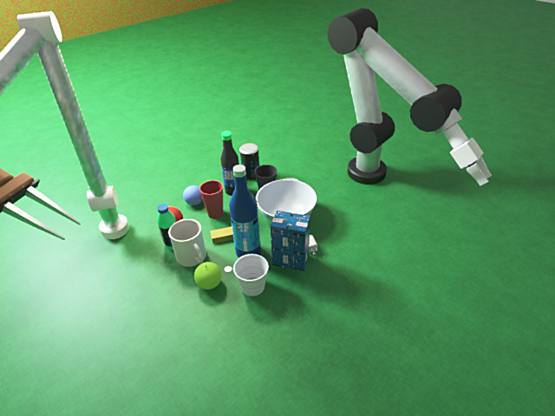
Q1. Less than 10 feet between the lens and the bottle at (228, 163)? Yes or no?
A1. Yes.

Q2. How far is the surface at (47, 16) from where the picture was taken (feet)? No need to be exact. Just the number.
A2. 3

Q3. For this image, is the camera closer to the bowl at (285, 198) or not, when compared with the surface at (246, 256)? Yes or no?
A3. No.

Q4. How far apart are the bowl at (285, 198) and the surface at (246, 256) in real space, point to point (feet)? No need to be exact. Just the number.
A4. 1

